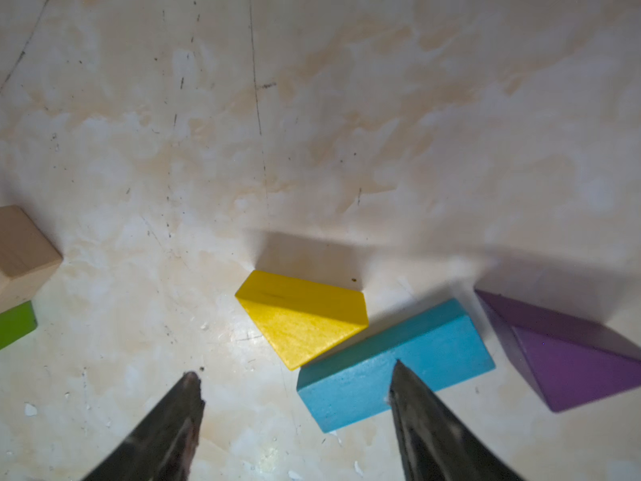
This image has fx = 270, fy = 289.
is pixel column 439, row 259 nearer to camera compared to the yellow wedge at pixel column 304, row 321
No

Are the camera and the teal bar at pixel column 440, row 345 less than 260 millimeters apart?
Yes

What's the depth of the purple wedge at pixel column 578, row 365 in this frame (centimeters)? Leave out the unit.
11.4

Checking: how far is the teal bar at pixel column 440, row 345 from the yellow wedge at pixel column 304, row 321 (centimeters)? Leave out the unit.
6.4

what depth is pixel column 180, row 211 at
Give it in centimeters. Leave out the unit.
13.9

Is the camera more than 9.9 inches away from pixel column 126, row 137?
No

